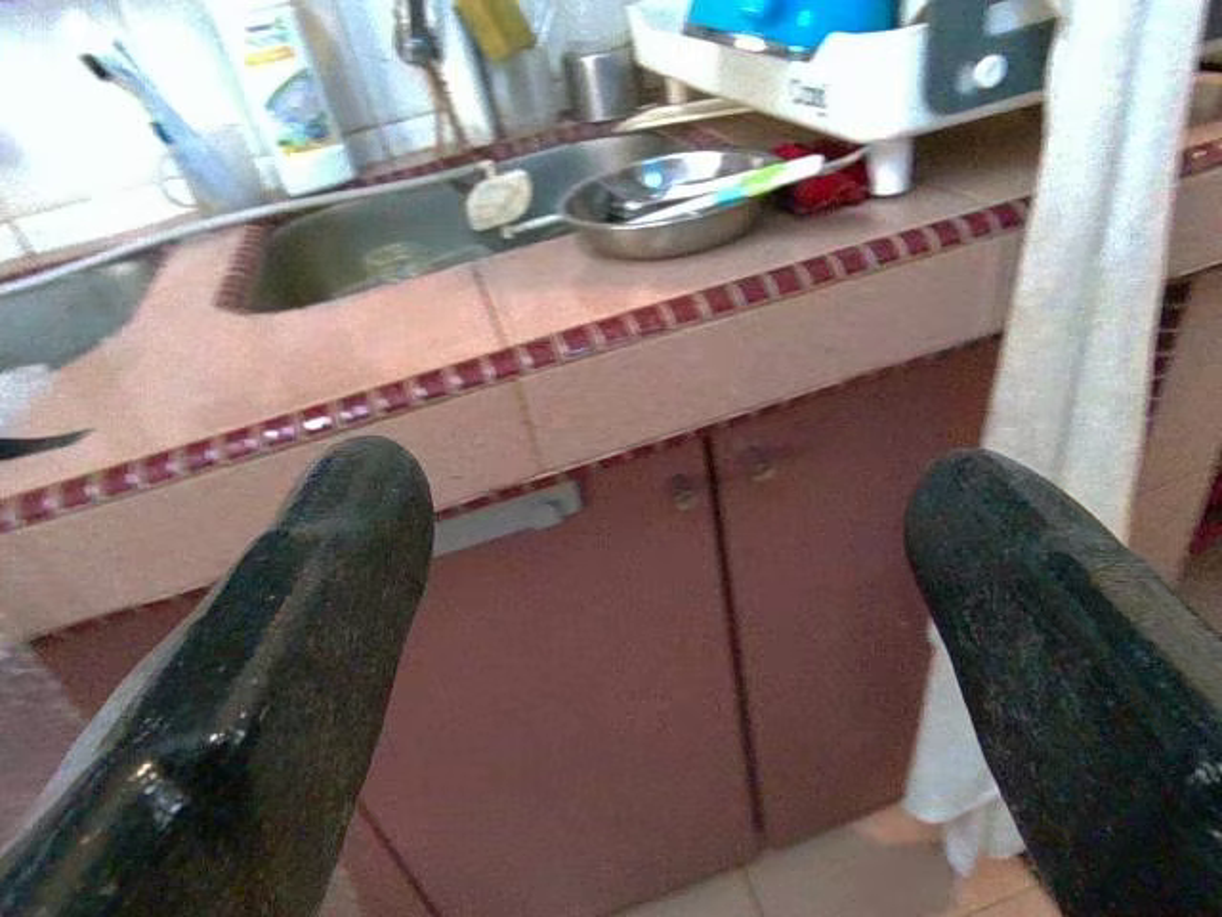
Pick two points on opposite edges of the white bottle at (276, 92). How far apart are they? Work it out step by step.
Actual size: about 7.0 cm
Opposite edges: (249, 103), (318, 77)
Size in pixels = sqrt((318 - 249)^2 + (103 - 77)^2) = 74 px
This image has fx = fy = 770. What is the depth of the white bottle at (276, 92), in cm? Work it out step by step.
Depth = focal length * actual size / size in pixels = 770 * 7.0 / 74 = 72.8 cm
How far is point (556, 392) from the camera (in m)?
0.40
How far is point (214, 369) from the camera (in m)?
0.45
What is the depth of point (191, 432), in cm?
39.0
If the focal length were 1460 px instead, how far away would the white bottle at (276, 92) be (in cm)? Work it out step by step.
Depth = focal length * actual size / size in pixels = 1460 * 7.0 / 74 = 138.1 cm
